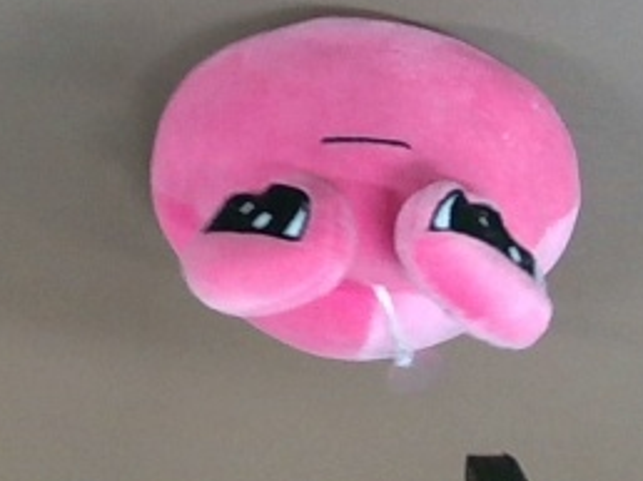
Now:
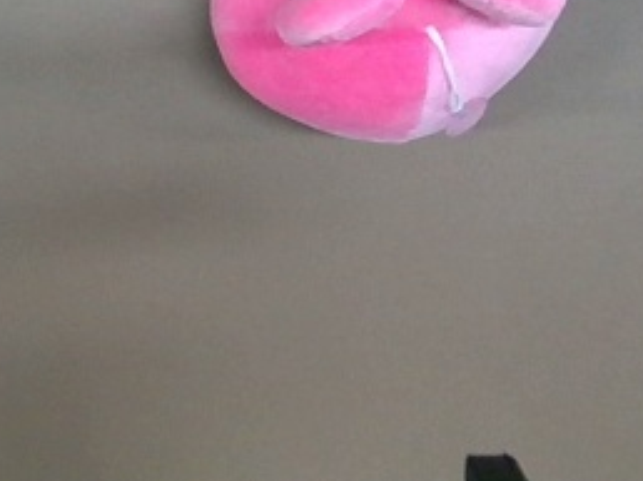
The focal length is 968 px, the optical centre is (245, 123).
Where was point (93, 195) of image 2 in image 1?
[6, 285]
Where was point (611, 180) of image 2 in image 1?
[591, 413]
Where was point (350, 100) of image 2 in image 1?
[276, 322]
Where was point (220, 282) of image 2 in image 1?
[128, 407]
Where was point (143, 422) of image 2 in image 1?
out of view
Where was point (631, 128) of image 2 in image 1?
[628, 365]
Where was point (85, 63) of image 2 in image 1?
[19, 146]
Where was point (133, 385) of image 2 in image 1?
out of view
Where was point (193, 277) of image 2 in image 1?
[100, 395]
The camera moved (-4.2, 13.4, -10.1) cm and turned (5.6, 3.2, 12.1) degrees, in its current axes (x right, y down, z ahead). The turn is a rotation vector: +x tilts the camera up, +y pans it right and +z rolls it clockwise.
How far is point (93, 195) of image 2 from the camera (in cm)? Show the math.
Same point in image 1: (6, 285)
Lens distortion: small
Without the rotation = (6, 285) rotated by (-5.6, -3.2, -12.1) degrees = (-7, 441)
Parallax in y = 441 - 195 = 246 px
Pixels from centre = 441 - 123 = 318 px
Depth = (focal length * move down - pixels from centre * move ahead) / parallax = (968 * 13.4 - 318 * (-10.1)) / 246 = (12971.2 - (-3211.8)) / 246 = 16183 / 246 = 65.8 cm
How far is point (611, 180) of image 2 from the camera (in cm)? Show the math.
Same point in image 1: (591, 413)
Lens distortion: small
Without the rotation = (591, 413) rotated by (-5.6, -3.2, -12.1) degrees = (604, 436)
Parallax in y = 436 - 180 = 256 px
Pixels from centre = 436 - 123 = 313 px
Depth = (focal length * move down - pixels from centre * move ahead) / parallax = (968 * 13.4 - 313 * (-10.1)) / 256 = (12971.2 - (-3161.3)) / 256 = 16132.5 / 256 = 63.0 cm
